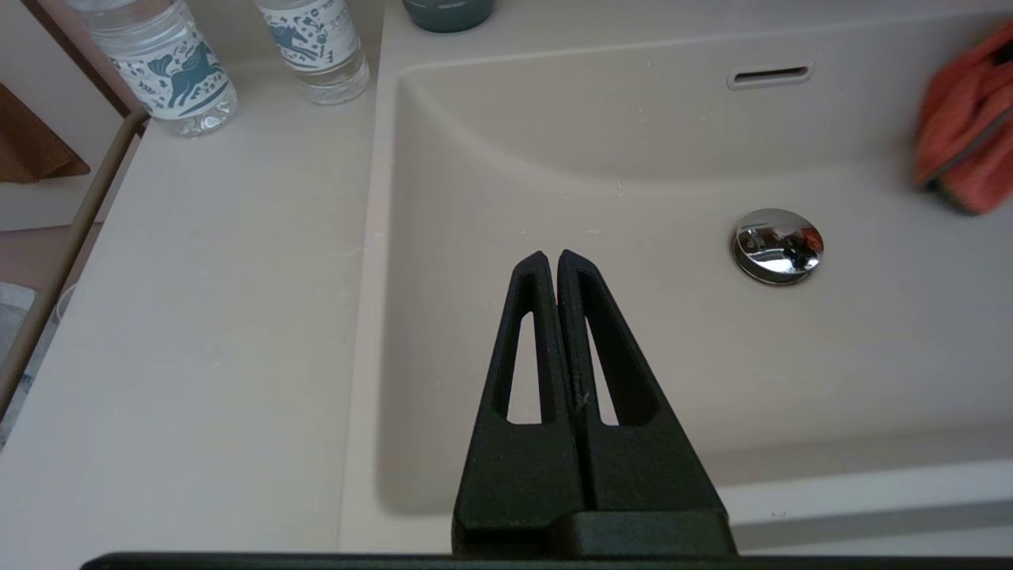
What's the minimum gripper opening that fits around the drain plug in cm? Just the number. 5.6
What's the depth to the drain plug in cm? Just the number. 33.5
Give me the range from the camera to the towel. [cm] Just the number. 32.0
